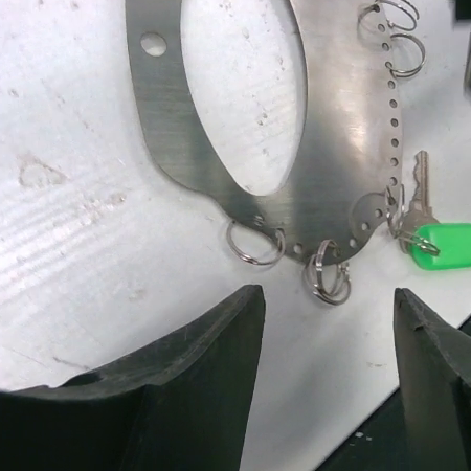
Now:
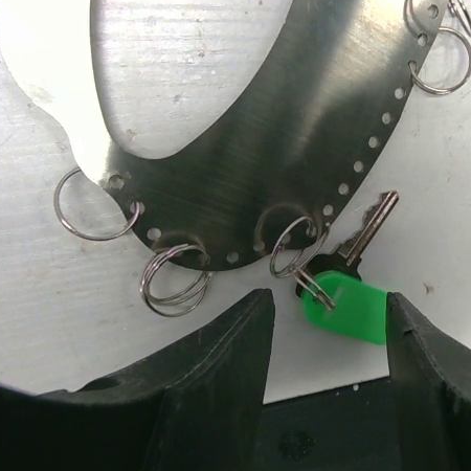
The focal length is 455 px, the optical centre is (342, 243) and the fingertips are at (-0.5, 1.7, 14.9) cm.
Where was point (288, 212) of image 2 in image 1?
[369, 194]
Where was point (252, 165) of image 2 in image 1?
[332, 171]
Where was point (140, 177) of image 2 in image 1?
[270, 212]
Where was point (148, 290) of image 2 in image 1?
[322, 289]
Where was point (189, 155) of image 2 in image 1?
[292, 182]
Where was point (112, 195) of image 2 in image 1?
[262, 231]
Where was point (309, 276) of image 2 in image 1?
[411, 232]
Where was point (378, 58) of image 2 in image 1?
[366, 69]
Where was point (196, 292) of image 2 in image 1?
[344, 280]
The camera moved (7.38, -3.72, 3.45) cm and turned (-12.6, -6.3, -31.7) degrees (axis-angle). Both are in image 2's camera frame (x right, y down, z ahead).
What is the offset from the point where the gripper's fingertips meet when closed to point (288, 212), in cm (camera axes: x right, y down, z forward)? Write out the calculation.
Match in image 1: (369, 194)
Lens distortion: small
Without the rotation = (369, 194) rotated by (12.6, 6.3, 31.7) degrees = (471, 130)
Parallax in x = 471 - 288 = 183 px
Pixels from centre = 471 - 342 = 129 px
Depth = (focal length * move right - pixels from centre * move ahead) / parallax = (455 * 7.38 - 129 * 3.45) / 183 = (3357.9 - 445.05) / 183 = 2912.85 / 183 = 15.9 cm
Right of the camera = (x - centre x) * depth / focal length = (288 - 342) * 15.9 / 455 = -1.9 cm
Down from the camera = (y - centre y) * depth / focal length = (212 - 243) * 15.9 / 455 = -1.1 cm
Offset = (right, down, depth) - fingertips = (-1.9, -1.1, 15.9) - (-0.5, 1.7, 14.9) = (-1.4, -2.8, 1.0) cm
Is that point where the fingertips would close? no
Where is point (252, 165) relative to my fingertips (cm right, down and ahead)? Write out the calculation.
Match in image 1: (332, 171)
Lens distortion: small
Without the rotation = (332, 171) rotated by (12.6, 6.3, 31.7) degrees = (451, 87)
Parallax in x = 451 - 252 = 199 px
Pixels from centre = 451 - 342 = 109 px
Depth = (focal length * move right - pixels from centre * move ahead) / parallax = (455 * 7.38 - 109 * 3.45) / 199 = (3357.9 - 376.05) / 199 = 2981.85 / 199 = 15.0 cm
Right of the camera = (x - centre x) * depth / focal length = (252 - 342) * 15.0 / 455 = -3.0 cm
Down from the camera = (y - centre y) * depth / focal length = (165 - 243) * 15.0 / 455 = -2.6 cm
Offset = (right, down, depth) - fingertips = (-3.0, -2.6, 15.0) - (-0.5, 1.7, 14.9) = (-2.5, -4.3, 0.1) cm
Is that point where the fingertips would close? no
